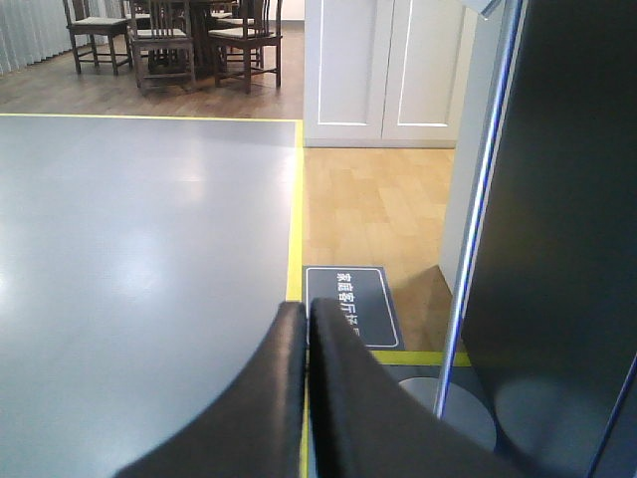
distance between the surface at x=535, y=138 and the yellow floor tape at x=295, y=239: 1.2 metres
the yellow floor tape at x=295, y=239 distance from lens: 2.0 metres
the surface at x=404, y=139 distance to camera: 3.1 metres
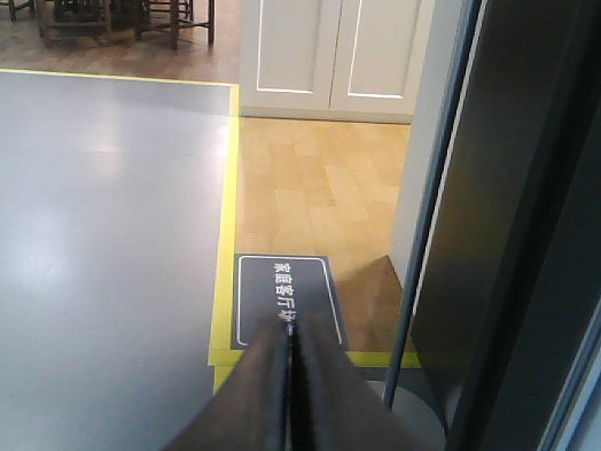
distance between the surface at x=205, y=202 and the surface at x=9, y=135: 1.1 metres
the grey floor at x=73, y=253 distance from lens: 1.8 metres
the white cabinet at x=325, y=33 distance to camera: 2.9 metres
